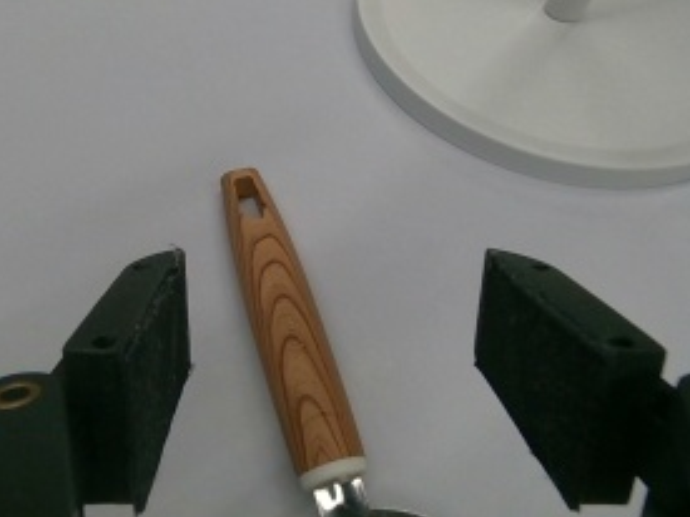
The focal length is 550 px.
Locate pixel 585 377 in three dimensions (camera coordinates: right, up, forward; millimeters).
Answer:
(32, -16, 77)

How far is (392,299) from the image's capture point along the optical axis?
20.6 cm

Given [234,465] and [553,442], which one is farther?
[234,465]

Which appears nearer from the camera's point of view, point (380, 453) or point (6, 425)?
point (6, 425)

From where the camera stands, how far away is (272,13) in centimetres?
28.5

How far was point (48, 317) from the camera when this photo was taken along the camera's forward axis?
18.4 centimetres

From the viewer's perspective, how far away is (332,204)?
22.5cm

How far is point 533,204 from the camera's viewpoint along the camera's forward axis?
0.780 ft

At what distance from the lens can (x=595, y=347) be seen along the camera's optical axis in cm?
7.6

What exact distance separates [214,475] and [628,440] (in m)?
0.13

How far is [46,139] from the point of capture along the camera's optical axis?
8.86 inches

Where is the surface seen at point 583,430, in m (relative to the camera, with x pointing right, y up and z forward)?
(0.032, -0.023, 0.078)

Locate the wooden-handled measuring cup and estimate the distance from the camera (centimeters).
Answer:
[289, 327], 17.7 centimeters

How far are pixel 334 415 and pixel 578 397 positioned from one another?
0.315 feet

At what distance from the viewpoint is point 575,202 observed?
24.1cm

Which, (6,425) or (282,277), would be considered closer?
(6,425)

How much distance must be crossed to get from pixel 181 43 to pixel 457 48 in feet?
0.45

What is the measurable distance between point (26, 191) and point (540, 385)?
0.21m
